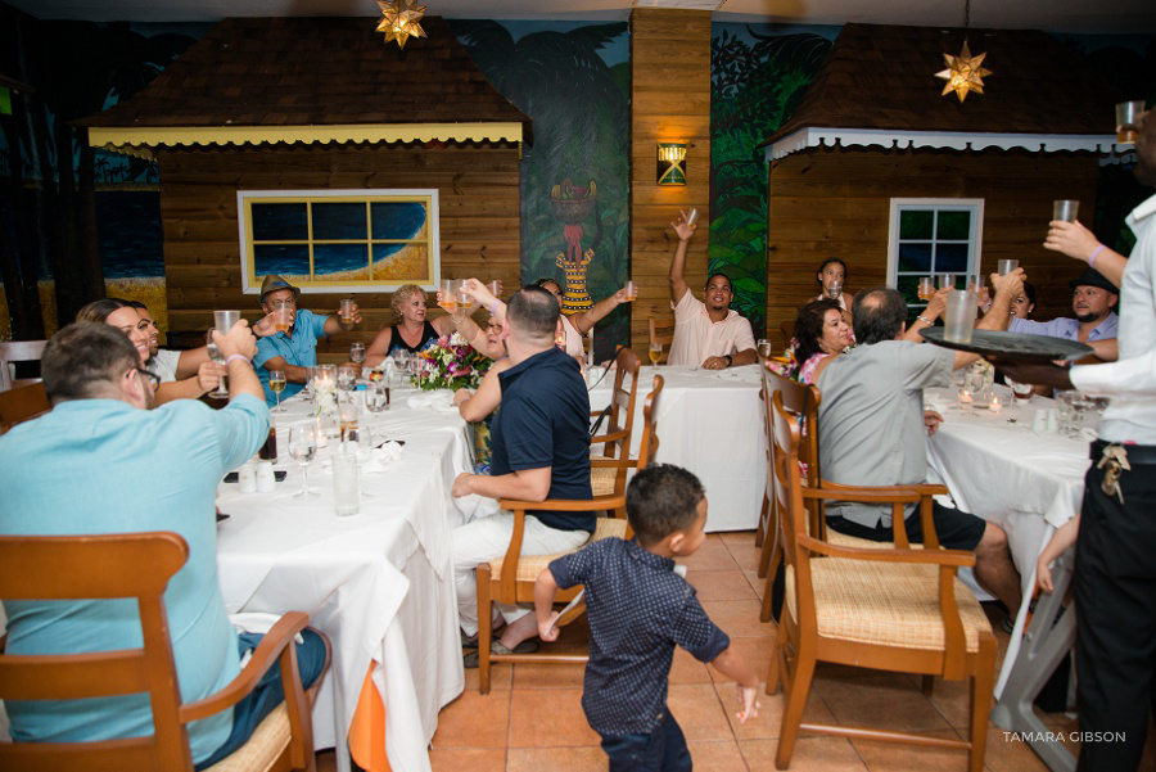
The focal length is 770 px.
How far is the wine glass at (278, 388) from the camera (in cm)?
335.2
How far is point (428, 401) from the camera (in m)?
3.965
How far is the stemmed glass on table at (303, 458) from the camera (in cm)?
257.4
